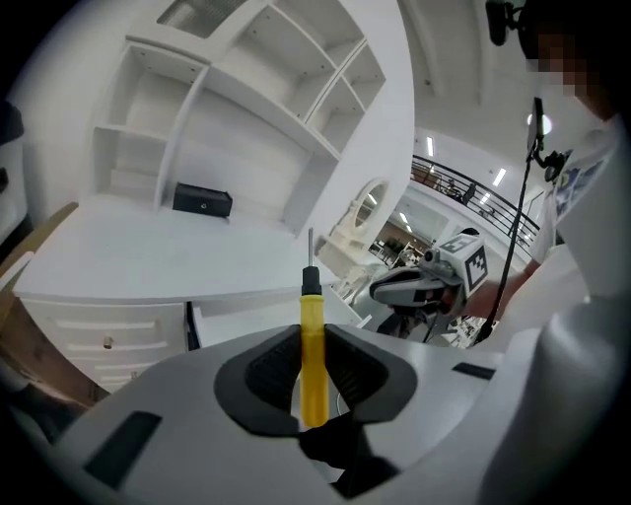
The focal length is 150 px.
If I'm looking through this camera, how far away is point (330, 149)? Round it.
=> 60 centimetres
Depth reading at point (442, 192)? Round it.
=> 259 centimetres
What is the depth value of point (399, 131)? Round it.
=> 104 centimetres
